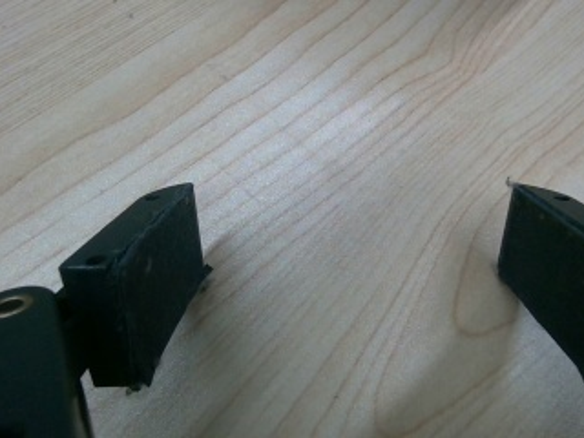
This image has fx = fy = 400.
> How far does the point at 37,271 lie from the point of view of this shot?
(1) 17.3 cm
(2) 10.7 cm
2
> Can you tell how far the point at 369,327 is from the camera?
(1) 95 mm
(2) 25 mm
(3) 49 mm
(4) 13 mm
1
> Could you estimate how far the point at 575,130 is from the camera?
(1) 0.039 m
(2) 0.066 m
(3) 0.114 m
3
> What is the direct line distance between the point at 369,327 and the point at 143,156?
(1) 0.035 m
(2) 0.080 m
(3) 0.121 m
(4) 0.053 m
2
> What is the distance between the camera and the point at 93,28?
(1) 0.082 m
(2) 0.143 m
2
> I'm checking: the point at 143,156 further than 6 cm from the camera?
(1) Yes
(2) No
1
